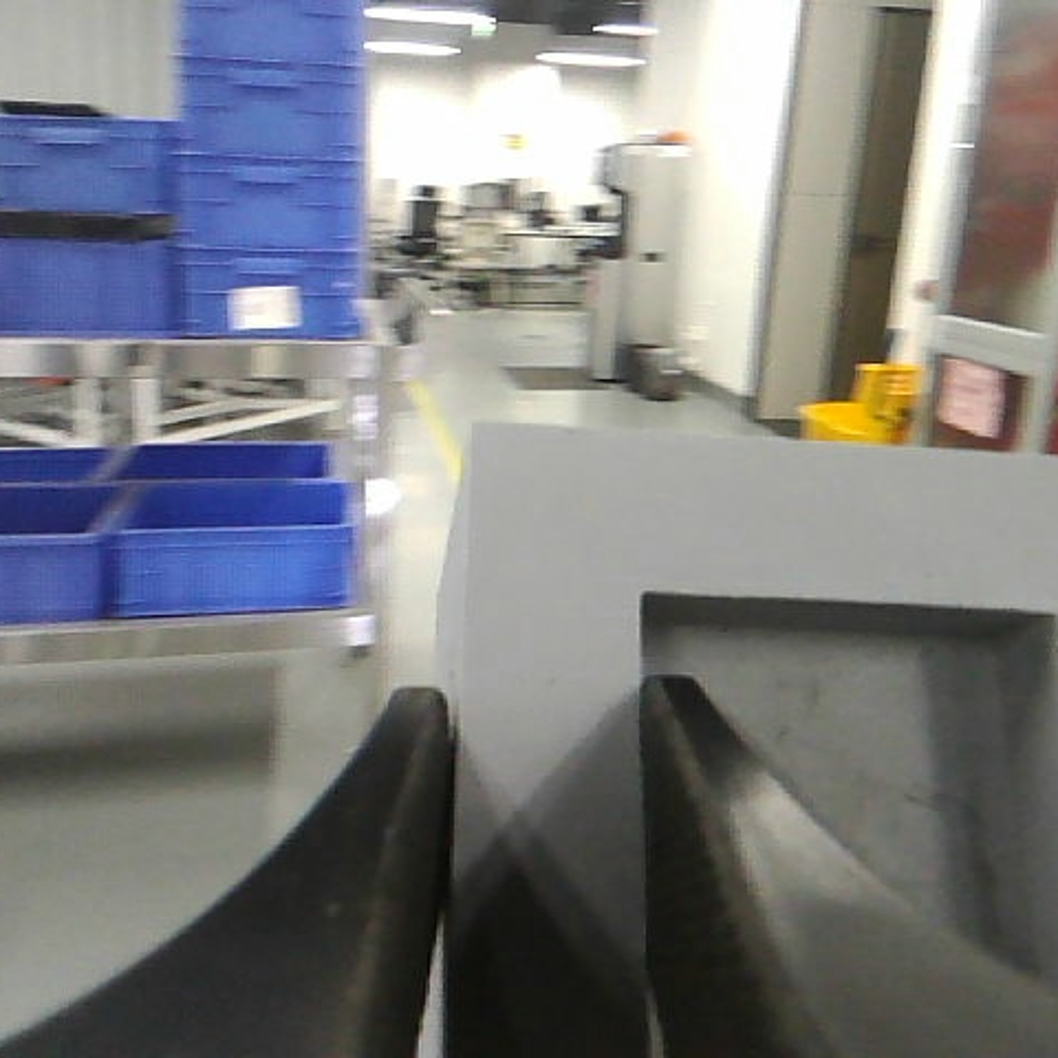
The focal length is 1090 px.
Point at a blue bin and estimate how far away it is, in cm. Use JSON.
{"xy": [51, 164], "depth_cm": 188.9}
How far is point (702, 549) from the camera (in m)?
0.143
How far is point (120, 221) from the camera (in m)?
1.879
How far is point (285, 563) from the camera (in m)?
1.975
